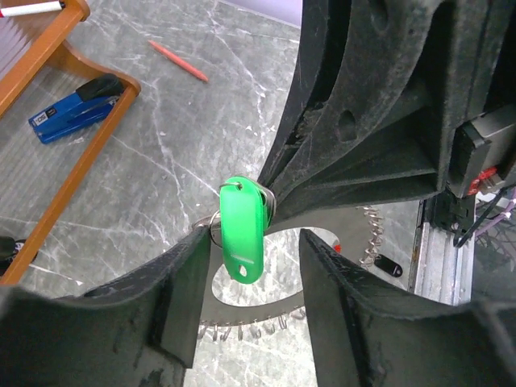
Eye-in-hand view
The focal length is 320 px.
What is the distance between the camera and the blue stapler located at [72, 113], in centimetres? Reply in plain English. The range from the camera to the blue stapler located at [72, 113] is 48.4 centimetres.
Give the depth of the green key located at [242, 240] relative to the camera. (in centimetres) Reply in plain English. The green key located at [242, 240] has a depth from the camera of 13.7 centimetres.
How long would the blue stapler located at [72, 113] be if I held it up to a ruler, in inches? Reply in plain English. A ruler laid along the blue stapler located at [72, 113] would read about 5.9 inches.
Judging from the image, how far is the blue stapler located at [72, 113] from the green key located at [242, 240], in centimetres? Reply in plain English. Straight-line distance, the blue stapler located at [72, 113] to the green key located at [242, 240]: 46.8 centimetres.
